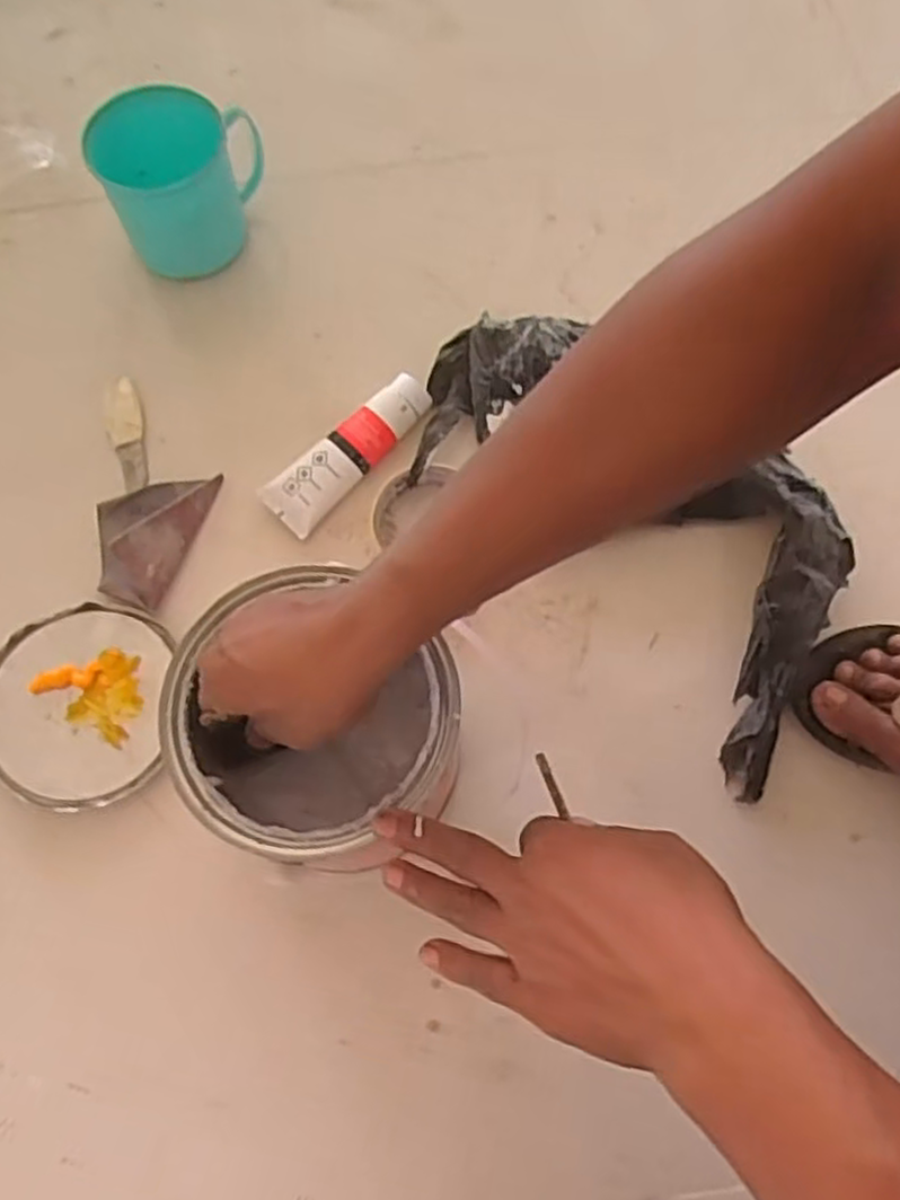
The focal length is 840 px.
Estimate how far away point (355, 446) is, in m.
0.62
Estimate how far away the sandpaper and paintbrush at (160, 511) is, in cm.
63.1
